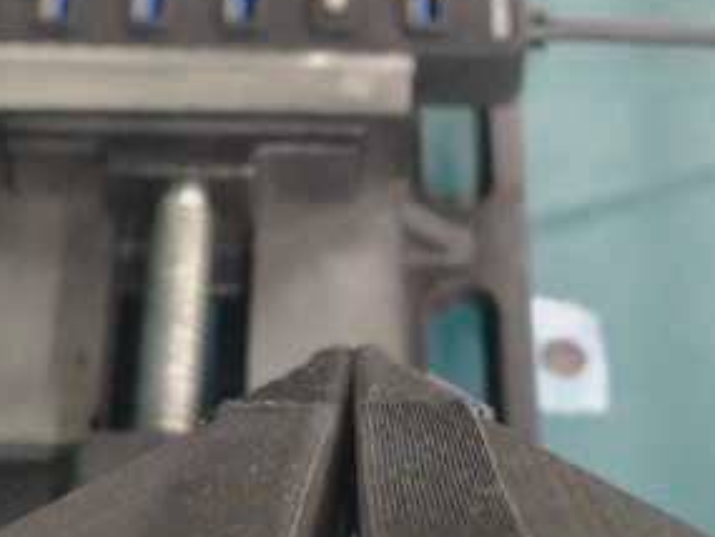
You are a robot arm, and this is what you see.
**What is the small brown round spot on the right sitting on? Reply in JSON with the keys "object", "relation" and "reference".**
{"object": "brown round spot", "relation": "on", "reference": "white patch"}

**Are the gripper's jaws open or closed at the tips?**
The jaws look closed, with their tips together.

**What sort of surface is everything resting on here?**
A flat teal-green surface

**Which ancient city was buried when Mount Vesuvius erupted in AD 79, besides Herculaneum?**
Pompeii

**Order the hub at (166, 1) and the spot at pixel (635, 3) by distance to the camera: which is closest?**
The hub at (166, 1)

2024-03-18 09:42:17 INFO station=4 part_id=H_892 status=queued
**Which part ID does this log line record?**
The part ID recorded is H_892.

